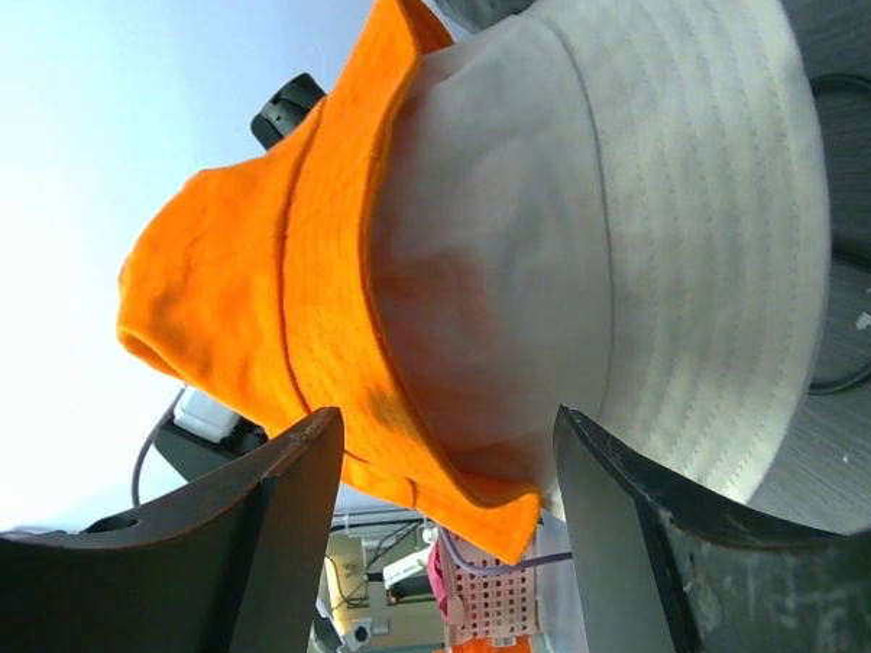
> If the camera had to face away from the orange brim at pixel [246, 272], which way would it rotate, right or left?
Right.
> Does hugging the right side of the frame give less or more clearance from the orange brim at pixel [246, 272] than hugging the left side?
More.
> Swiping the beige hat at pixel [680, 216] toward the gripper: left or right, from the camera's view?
Left.
